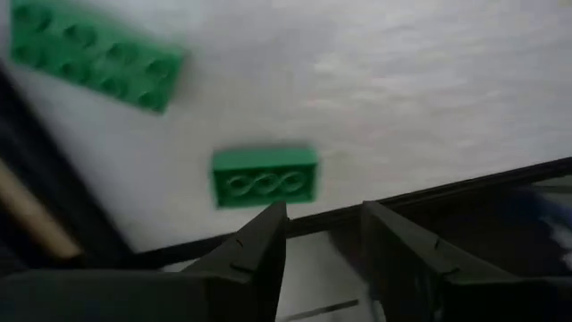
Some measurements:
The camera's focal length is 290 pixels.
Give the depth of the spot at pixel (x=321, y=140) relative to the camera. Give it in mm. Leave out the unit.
198
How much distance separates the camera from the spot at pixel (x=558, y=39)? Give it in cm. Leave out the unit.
18.2
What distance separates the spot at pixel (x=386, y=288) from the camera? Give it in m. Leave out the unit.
0.080
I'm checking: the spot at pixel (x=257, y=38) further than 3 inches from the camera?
Yes
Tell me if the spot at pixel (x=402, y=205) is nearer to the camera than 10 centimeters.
No
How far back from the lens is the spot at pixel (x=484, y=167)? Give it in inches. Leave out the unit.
9.4
